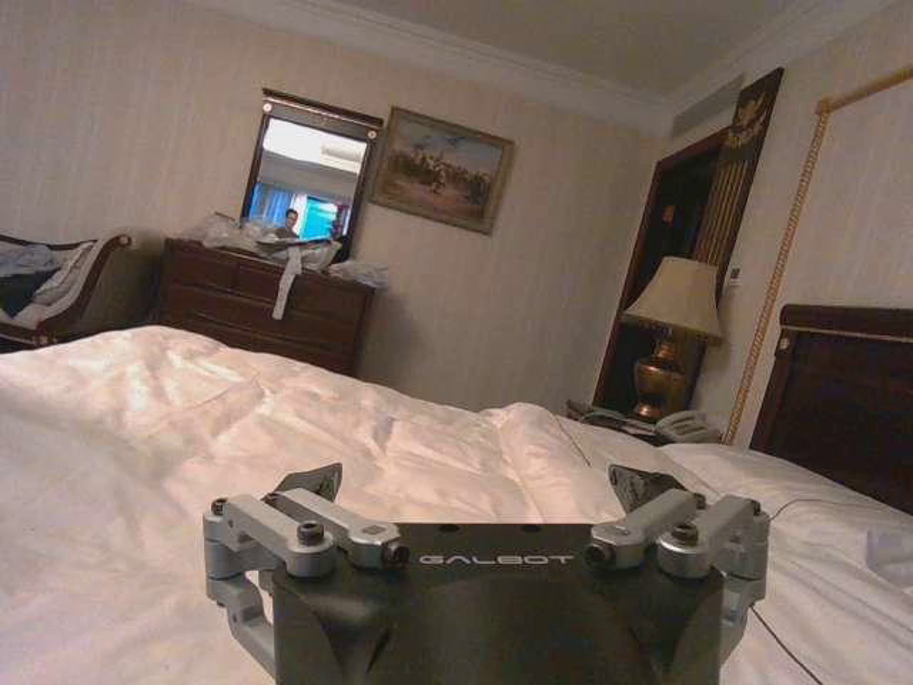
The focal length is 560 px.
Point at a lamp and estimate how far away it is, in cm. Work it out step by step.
Pixel: (676, 303)
Edge pixels: (635, 376), (716, 267)
Size in the image = sqrt((716 - 635)^2 + (376 - 267)^2) = 136 px
Real size ≈ 58.0 cm
Depth = focal length * real size / size in the image = 560 * 58.0 / 136 = 238.8 cm
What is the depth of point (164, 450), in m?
0.803
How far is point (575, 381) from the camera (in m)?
3.850
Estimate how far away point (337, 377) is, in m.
1.683
